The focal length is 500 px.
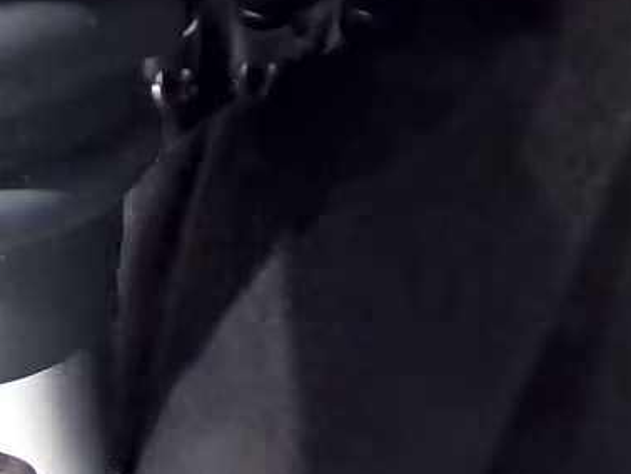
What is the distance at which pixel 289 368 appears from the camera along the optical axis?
2.72 inches

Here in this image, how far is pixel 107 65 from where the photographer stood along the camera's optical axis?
42 millimetres

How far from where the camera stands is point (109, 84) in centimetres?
4.4

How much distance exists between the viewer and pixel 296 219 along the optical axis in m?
0.076

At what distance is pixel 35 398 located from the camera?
6.2cm

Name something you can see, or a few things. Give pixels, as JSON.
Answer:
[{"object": "black clothes", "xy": [433, 291]}]

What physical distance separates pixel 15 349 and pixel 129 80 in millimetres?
34

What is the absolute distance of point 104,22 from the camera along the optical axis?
0.040 meters

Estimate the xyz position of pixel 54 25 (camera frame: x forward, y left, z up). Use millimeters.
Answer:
(38, 21, 17)

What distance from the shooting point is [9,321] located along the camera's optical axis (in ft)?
0.171

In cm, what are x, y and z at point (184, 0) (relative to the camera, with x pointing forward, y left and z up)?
(4.9, 1.3, 2.4)

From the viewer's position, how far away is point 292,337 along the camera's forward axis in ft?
0.230
